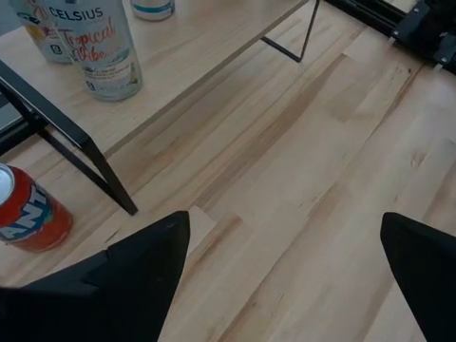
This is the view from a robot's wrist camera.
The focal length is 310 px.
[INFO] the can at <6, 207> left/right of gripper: Left.
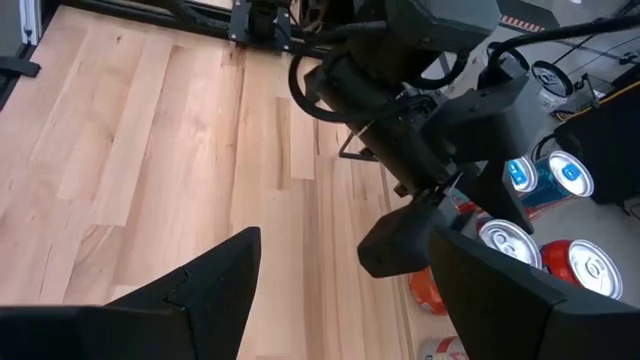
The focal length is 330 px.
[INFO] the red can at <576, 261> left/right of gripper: Right.
